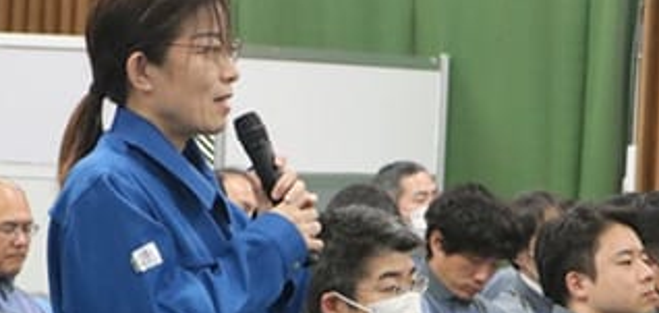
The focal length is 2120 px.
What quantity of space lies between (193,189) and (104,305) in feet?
0.68

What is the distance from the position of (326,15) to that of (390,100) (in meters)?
1.01

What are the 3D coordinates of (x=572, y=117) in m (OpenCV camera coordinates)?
(1.07, -0.17, 9.33)

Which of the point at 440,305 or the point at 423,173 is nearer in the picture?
the point at 440,305

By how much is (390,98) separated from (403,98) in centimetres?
10

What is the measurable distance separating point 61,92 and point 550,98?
234 cm

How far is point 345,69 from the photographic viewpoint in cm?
880

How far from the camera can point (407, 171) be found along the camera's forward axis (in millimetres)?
7763

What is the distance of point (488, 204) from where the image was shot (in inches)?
226

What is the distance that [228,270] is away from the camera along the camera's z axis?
2.61 m

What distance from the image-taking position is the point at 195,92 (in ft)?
8.82

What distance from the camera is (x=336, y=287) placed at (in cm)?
397

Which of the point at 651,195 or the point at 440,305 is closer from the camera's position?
the point at 651,195

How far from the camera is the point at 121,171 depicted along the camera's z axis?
263 cm

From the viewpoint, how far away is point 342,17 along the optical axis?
10029 mm

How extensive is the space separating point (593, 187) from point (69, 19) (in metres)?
3.03

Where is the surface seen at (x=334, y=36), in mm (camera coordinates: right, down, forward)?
(24, -569, 10041)

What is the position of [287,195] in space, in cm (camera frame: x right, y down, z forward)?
(-5, 5, 265)

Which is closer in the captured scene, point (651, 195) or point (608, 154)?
point (651, 195)

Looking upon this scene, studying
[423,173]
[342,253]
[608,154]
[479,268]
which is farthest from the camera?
[608,154]

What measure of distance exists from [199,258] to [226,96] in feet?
0.72

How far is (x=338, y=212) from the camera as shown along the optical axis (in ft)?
13.2

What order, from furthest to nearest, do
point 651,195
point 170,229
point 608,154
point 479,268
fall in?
point 608,154 > point 479,268 > point 651,195 > point 170,229
